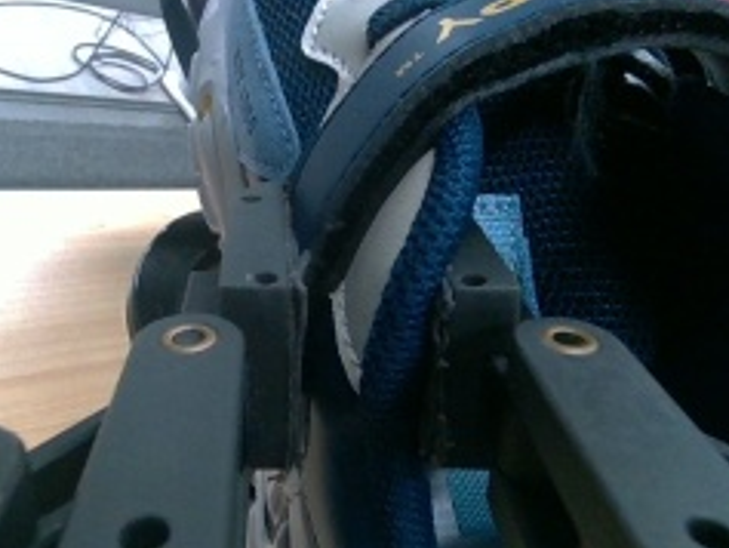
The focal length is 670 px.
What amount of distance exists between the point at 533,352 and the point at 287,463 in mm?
34

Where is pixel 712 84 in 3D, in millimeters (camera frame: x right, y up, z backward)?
(53, 29, -107)

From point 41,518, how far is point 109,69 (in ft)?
7.10

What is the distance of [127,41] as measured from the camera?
2163 millimetres

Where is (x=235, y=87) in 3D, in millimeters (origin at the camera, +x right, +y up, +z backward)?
(-24, 35, -121)

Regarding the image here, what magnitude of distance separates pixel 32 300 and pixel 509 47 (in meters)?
0.39

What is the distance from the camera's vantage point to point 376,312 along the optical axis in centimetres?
8.5

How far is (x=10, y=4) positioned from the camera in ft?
6.40

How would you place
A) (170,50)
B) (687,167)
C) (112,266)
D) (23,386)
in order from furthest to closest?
(170,50), (112,266), (23,386), (687,167)

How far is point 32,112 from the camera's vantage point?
1.62 meters

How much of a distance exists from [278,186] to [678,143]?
6.7 centimetres

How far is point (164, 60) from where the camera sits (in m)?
2.20

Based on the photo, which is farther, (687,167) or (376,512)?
(687,167)

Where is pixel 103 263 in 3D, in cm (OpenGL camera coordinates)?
(-18.1, 0.7, -44.6)

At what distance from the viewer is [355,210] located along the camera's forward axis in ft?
0.28

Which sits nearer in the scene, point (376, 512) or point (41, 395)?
point (376, 512)

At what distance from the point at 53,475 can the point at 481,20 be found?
72 millimetres

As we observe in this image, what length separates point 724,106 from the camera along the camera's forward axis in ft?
0.35

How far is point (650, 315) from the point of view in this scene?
5.01 inches

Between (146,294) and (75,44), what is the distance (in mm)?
1867

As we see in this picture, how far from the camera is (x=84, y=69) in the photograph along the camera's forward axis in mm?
1902

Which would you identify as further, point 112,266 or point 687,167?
point 112,266

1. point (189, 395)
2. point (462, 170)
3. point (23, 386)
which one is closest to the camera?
point (189, 395)
